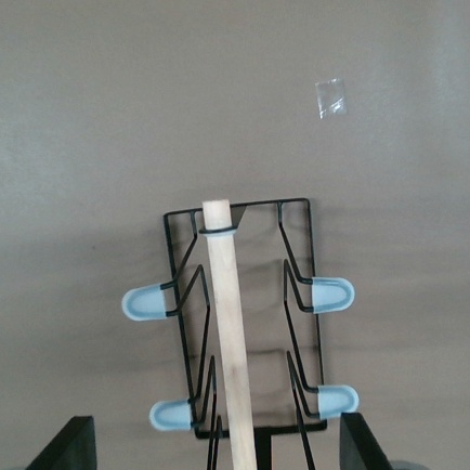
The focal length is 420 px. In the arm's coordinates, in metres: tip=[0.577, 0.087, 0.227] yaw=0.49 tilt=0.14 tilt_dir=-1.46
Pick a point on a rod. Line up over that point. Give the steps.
Rod: at (226, 325)
Where the gripper would land: (232, 356)
Error right in the image ≈ -0.002 m
Error up in the image ≈ 0.017 m
Image right, in the arm's axes = (cos(yaw), sin(yaw)) = (cos(0.49), sin(0.49)) = (0.882, 0.471)
Image up, in the arm's axes = (-sin(yaw), cos(yaw)) = (-0.471, 0.882)
Move = error right × image right + error up × image up = -0.002 × (0.882, 0.471) + 0.017 × (-0.471, 0.882) = (-0.010, 0.014) m
Goal = tip + move = (0.577, 0.087) + (-0.010, 0.014) = (0.567, 0.101) m
Distance to move = √((-0.010)² + 0.014²) = 0.017 m
Lined up to begin with (within 0.02 m)? 0.017 < 0.02, so yes
